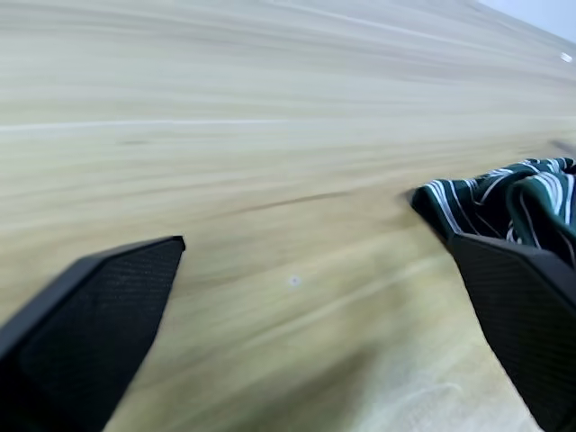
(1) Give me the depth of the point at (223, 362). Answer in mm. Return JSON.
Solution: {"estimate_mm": 86}
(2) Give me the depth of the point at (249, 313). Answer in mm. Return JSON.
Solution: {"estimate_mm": 99}
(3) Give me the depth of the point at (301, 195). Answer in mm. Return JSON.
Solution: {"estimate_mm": 141}
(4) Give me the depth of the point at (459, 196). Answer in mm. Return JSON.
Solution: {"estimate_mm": 147}
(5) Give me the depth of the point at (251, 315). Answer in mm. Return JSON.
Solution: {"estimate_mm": 99}
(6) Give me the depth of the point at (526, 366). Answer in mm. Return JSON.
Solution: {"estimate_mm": 62}
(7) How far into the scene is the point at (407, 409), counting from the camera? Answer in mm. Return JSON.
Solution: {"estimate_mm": 93}
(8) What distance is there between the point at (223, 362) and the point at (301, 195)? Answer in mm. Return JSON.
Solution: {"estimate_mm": 85}
